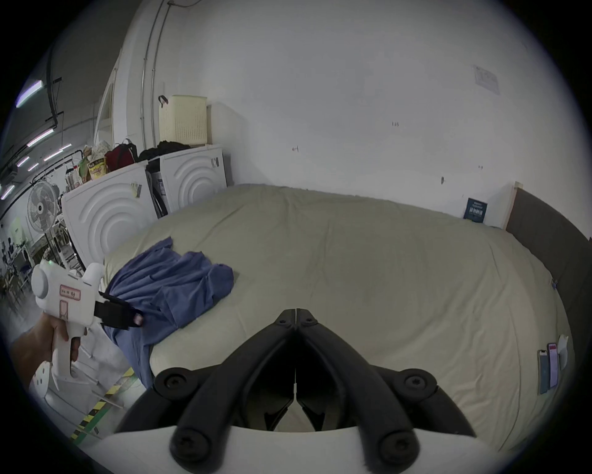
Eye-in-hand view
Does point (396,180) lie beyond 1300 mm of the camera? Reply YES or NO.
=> NO
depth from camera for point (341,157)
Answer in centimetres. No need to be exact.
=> 101 cm, roughly.
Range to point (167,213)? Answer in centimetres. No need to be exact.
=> Its depth is about 95 cm.
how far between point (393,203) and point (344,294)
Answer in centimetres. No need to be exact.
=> I'd say 75 cm.
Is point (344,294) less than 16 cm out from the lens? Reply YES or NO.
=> NO
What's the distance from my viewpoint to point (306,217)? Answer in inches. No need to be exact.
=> Approximately 27 in.
